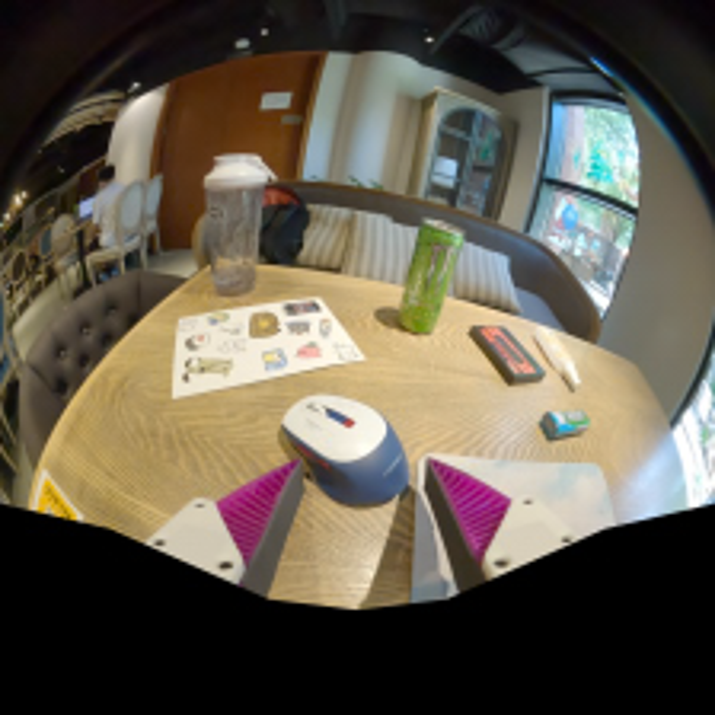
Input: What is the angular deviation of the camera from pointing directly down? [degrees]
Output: 51 degrees.
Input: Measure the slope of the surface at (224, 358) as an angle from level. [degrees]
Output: 0 degrees.
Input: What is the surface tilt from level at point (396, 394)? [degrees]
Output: 0 degrees.
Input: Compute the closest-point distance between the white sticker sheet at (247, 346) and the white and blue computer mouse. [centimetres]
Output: 6.2 cm.
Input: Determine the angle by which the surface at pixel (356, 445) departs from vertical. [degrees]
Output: 86 degrees.
